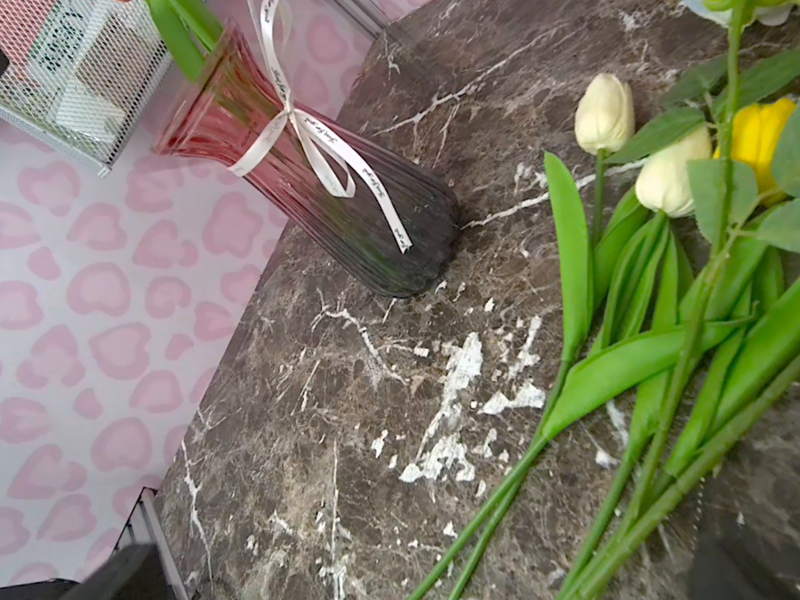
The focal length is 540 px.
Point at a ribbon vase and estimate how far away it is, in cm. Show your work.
Position in the image: (365, 202)
Opposite edges: (195, 89), (452, 253)
Size in the image = sqrt((452 - 195)^2 + (253 - 89)^2) = 305 px
Physical size: about 20.7 cm
Depth = focal length * physical size / size in the image = 540 * 20.7 / 305 = 36.6 cm
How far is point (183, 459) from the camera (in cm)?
68.8
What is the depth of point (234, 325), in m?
0.80
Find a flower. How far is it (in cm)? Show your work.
Position in the image: (607, 122)
Opposite edges: (604, 72), (604, 150)
Size in the image = 150 - 72 = 78 px
Physical size: about 4.6 cm
Depth = focal length * physical size / size in the image = 540 * 4.6 / 78 = 31.8 cm
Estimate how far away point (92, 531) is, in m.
0.71
